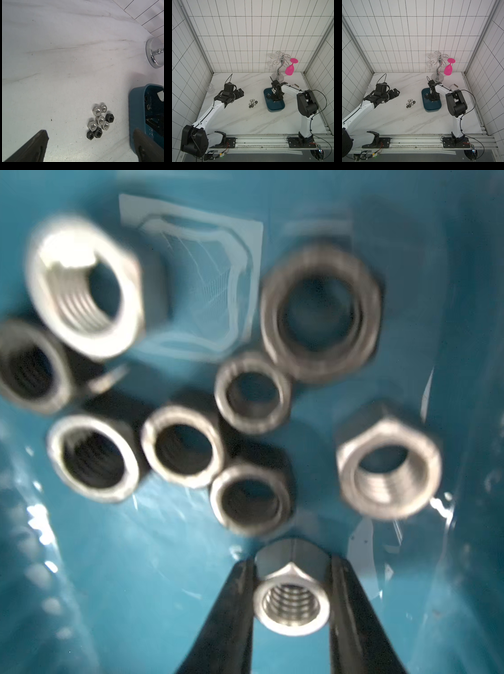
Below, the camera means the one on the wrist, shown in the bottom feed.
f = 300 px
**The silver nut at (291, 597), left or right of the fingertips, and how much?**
Left: 0.2 centimetres

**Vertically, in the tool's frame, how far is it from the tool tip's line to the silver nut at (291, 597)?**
Down: 0.3 centimetres

